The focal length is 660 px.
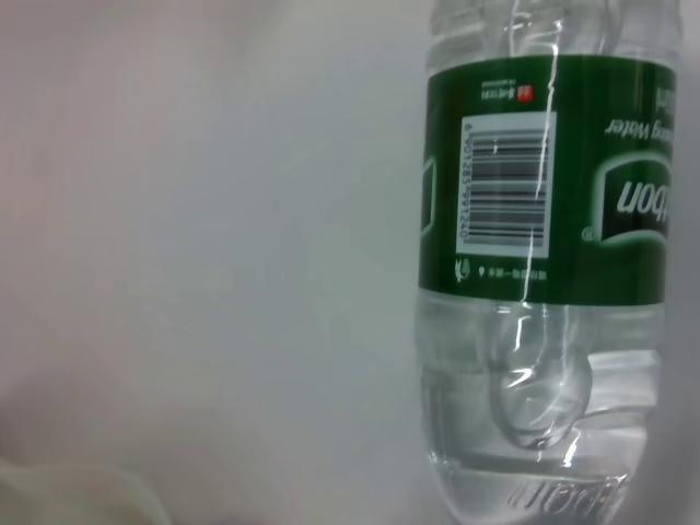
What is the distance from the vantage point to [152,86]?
23.4 centimetres

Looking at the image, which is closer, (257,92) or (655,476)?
(655,476)

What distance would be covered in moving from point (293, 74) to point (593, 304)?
12.2 centimetres

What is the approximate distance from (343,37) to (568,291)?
113 millimetres

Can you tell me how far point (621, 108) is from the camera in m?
0.146

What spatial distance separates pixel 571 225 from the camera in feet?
0.486

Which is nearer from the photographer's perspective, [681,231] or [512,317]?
[512,317]

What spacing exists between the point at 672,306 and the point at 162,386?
0.551ft

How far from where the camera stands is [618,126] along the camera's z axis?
0.146 meters

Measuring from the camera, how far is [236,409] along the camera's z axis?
0.759 ft

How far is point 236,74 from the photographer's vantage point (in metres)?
0.225

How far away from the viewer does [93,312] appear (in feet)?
0.804

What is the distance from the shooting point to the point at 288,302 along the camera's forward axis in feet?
0.735

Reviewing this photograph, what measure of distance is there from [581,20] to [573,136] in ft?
0.083

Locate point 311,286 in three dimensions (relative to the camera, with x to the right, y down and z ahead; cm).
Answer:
(-1.0, 0.7, 22.1)

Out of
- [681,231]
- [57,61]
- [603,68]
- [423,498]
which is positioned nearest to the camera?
[603,68]

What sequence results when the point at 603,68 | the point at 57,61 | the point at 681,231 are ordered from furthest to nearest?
the point at 57,61 → the point at 681,231 → the point at 603,68

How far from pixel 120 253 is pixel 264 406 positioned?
2.98 inches

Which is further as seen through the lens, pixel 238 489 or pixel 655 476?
pixel 238 489

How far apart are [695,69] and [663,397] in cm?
9.3

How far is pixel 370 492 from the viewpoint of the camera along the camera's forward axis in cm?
22.0

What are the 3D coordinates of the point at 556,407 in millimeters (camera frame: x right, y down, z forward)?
(50, 33, 155)

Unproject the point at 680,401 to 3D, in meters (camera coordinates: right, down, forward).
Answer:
(0.097, 0.039, 0.193)
